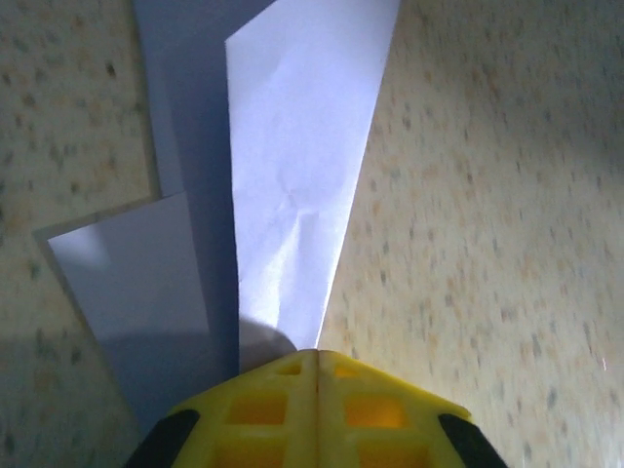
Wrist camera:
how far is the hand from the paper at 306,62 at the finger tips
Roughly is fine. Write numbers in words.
eighty-seven millimetres
